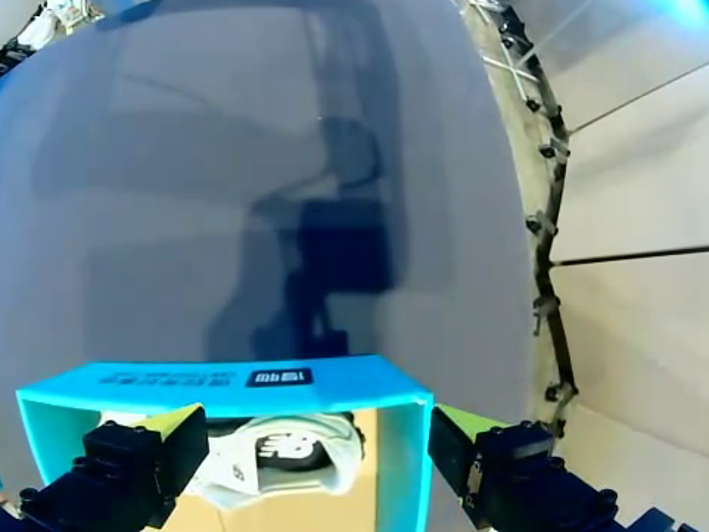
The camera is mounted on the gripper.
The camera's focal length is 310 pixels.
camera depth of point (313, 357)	0.329 meters.
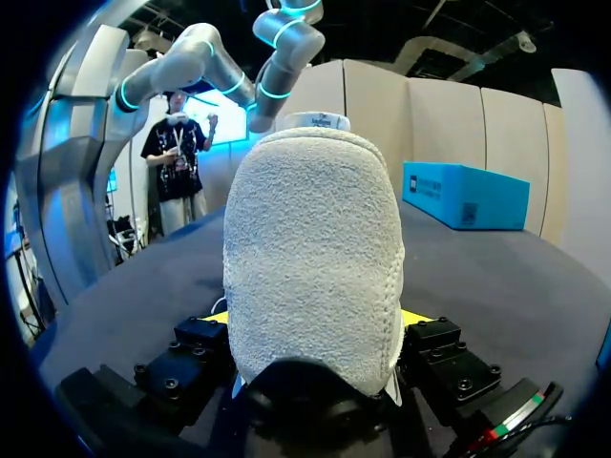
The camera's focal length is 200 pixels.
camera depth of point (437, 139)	1.536 meters.
